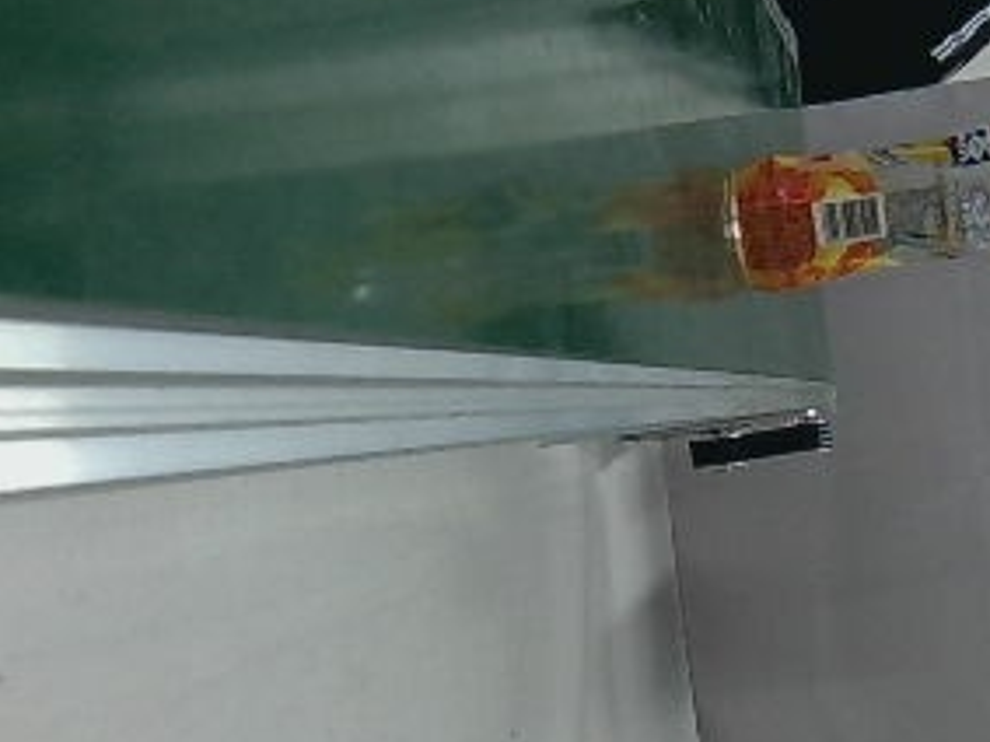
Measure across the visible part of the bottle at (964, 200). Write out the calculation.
Actual size ≈ 6.2 cm
Edges: (952, 137), (974, 254)
Size in the image = √((974 - 952)² + (254 - 137)²) = 119 px
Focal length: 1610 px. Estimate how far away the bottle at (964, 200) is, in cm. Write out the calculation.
Distance = focal length · actual size / size in the image = 1610 · 6.2 / 119 = 83.9 cm
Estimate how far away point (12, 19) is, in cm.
17.7
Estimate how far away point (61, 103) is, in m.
0.18
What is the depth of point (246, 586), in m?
0.67
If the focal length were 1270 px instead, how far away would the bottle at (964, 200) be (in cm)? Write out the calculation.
Distance = focal length · actual size / size in the image = 1270 · 6.2 / 119 = 66.2 cm
